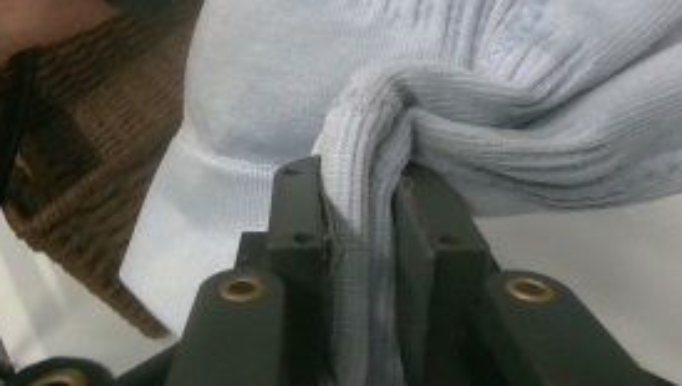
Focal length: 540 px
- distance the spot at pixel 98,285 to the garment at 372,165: 0.215 meters
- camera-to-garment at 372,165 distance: 0.096 meters
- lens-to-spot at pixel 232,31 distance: 0.124 meters
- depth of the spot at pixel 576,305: 0.070 meters
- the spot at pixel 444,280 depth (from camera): 0.078 meters
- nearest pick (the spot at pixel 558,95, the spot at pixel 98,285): the spot at pixel 558,95
